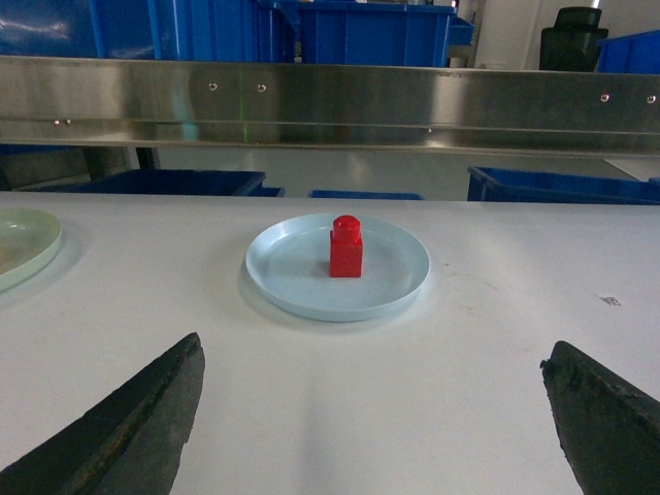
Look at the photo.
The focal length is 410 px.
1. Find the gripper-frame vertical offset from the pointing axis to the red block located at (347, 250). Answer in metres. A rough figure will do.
Move the gripper 0.12 metres down.
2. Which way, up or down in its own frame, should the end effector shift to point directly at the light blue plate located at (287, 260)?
You'd move down.
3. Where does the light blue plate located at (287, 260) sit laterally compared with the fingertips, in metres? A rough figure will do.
About 0.06 metres left, I think.
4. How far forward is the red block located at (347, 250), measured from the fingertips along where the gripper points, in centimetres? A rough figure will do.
Roughly 26 centimetres.
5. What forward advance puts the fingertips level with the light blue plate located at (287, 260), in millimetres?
Approx. 290 millimetres.
